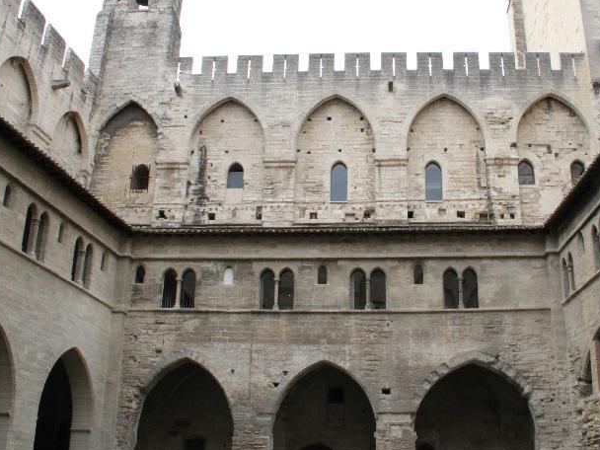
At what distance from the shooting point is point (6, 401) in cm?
1706

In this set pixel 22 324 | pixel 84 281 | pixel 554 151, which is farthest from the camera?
pixel 554 151

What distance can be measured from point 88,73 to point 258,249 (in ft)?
31.7

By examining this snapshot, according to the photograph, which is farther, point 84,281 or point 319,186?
point 319,186

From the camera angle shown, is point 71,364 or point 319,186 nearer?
point 71,364

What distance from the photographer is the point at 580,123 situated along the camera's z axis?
2508 cm

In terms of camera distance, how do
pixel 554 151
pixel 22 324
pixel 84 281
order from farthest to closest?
1. pixel 554 151
2. pixel 84 281
3. pixel 22 324

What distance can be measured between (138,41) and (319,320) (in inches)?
521

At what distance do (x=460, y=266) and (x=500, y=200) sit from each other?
3839 millimetres

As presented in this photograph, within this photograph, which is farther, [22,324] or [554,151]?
[554,151]

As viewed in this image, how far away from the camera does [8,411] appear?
1697cm

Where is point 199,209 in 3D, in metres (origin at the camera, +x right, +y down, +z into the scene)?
(-3.46, -0.53, 25.26)

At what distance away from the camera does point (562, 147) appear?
2488cm

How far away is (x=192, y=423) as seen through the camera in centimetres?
2414

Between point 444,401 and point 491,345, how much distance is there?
3.88 meters

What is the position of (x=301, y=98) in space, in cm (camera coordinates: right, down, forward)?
(7, -460, 2620)

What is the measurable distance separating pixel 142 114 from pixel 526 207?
46.6 feet

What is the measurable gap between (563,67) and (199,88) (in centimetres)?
1339

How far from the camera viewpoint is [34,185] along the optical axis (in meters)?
18.3

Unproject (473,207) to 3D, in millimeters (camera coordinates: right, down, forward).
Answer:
(5958, -597, 24328)

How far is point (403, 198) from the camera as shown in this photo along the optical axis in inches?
967

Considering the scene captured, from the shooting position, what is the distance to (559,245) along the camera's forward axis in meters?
21.2

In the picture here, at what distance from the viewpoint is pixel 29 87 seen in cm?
2273
